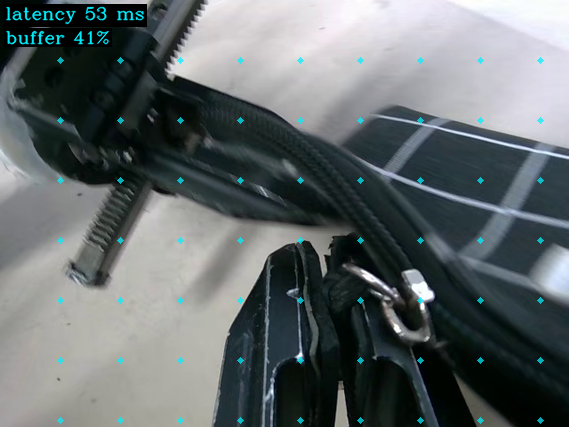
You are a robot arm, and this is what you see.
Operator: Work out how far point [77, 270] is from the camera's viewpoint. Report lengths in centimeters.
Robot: 11.0 cm.
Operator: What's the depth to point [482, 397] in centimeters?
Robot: 6.1 cm.
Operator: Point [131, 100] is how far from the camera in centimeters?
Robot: 9.6 cm.
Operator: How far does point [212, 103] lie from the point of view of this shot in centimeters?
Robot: 9.9 cm.
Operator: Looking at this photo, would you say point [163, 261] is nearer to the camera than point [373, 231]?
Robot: No.
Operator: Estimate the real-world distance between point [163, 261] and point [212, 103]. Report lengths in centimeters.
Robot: 8.7 cm.
